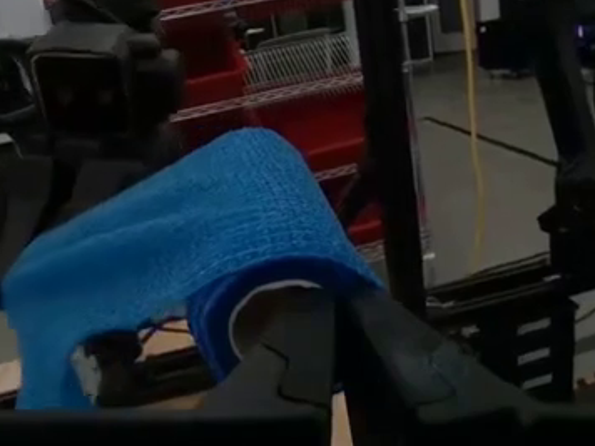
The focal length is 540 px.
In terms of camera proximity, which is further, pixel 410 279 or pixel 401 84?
pixel 410 279

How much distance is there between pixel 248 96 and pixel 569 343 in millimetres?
1441

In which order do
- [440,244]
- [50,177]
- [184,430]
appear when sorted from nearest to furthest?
1. [184,430]
2. [50,177]
3. [440,244]

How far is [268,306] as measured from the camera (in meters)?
0.098

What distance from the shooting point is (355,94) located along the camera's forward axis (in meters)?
2.078

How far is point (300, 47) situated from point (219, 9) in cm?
45.7

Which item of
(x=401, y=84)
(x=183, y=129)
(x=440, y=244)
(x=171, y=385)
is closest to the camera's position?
(x=401, y=84)

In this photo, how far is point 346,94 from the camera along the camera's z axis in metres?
2.072

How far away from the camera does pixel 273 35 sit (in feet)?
6.787

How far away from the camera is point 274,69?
2076 millimetres

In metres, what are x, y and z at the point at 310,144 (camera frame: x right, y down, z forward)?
(0.045, -0.293, 2.010)

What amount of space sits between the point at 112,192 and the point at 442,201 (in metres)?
2.951

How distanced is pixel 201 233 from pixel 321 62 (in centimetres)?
213.2

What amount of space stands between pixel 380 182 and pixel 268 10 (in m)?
1.376

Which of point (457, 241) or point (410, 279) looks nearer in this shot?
point (410, 279)

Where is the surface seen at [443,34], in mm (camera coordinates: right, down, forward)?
(1409, -1825, 5181)

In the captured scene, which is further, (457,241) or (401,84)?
(457,241)

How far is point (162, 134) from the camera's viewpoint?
292 millimetres

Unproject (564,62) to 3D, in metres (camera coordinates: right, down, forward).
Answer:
(0.331, -0.199, 0.668)

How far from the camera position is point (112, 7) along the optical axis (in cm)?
30.5

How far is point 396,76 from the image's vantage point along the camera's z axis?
22.17 inches

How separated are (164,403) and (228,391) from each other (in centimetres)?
63.3

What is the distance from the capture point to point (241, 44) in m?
1.894
